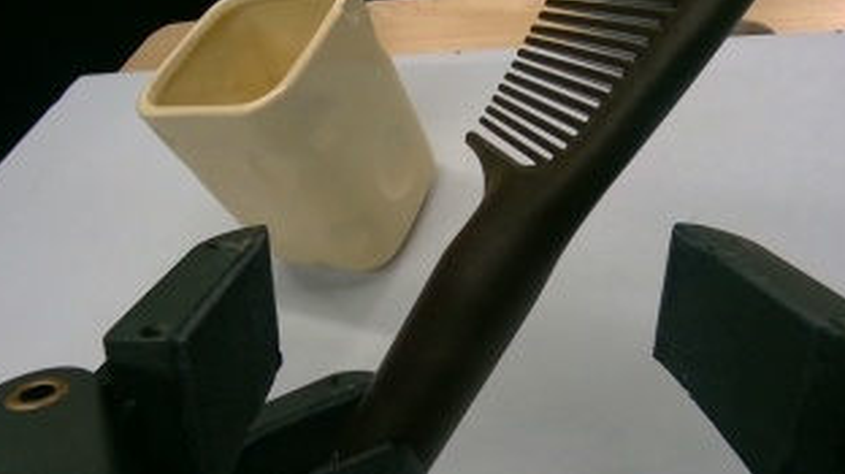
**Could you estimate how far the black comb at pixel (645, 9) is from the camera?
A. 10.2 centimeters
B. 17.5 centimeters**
A

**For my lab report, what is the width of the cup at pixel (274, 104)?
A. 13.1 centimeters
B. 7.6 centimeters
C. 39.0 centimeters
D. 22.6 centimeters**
A

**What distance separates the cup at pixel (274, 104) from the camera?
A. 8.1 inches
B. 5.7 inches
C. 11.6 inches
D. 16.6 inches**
A

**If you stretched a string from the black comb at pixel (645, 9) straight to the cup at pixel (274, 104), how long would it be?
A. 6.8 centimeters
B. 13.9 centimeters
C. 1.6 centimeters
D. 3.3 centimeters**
B

